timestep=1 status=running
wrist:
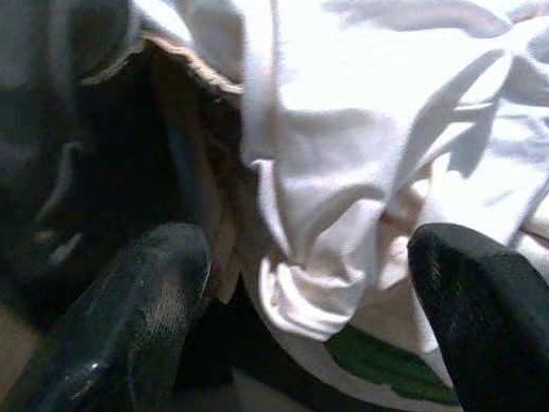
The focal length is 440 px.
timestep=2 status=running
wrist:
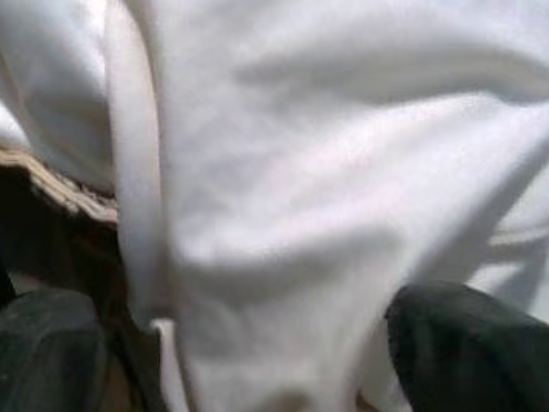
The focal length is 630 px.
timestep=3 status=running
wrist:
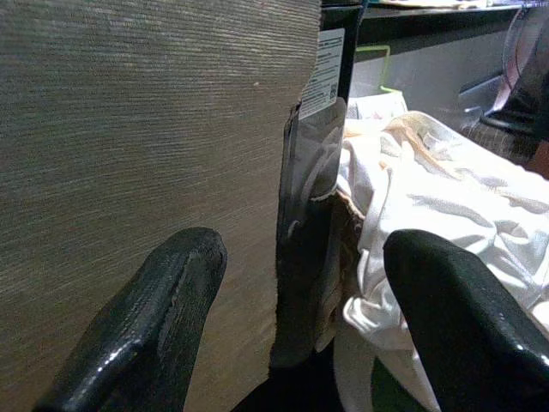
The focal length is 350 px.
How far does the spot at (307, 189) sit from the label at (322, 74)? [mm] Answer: about 117 mm
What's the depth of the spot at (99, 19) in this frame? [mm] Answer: about 110 mm
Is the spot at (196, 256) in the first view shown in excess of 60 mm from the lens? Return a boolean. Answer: true
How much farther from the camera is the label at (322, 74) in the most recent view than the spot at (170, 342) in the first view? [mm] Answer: 155 mm
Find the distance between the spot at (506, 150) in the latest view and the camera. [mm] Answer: about 1221 mm
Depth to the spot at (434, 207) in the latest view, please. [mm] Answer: about 310 mm
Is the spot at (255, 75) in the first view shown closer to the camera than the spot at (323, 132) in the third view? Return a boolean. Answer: true
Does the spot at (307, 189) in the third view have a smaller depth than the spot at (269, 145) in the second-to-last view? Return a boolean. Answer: false
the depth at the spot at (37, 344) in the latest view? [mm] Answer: about 135 mm
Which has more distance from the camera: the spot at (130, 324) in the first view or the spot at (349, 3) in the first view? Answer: the spot at (349, 3) in the first view
